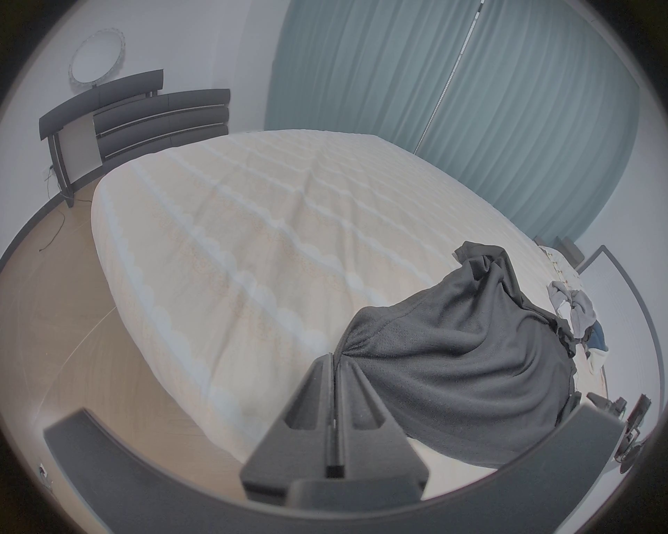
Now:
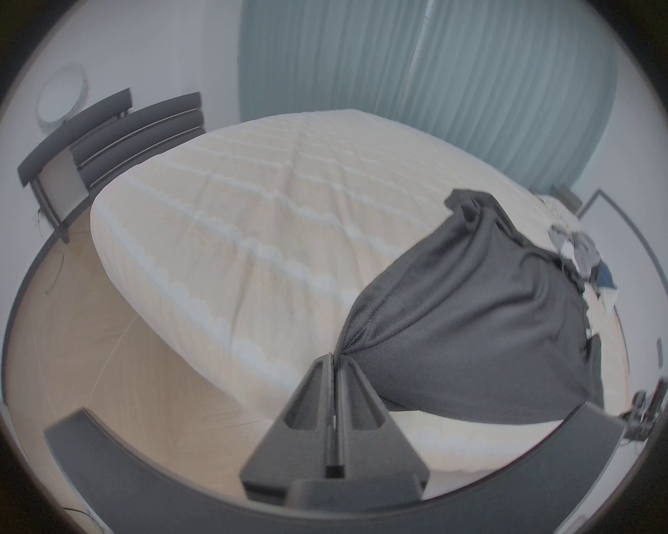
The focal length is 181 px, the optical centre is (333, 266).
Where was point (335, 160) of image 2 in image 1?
[349, 191]
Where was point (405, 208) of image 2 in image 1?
[413, 257]
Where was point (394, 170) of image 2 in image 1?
[407, 211]
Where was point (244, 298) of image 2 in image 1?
[228, 343]
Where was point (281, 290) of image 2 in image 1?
[268, 342]
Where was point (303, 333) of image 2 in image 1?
[284, 393]
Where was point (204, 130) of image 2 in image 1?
[226, 129]
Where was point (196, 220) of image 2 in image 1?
[192, 237]
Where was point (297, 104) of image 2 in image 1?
[322, 120]
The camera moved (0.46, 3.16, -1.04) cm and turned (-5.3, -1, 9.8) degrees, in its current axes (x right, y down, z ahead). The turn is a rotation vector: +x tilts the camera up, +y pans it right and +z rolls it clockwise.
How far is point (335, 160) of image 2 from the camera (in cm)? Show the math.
Match in image 1: (349, 191)
Lens distortion: too large to triangulate
Depth ~ 30.2 cm
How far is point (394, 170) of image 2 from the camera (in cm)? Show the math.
Match in image 1: (407, 211)
Lens distortion: too large to triangulate
Depth ~ 32.5 cm
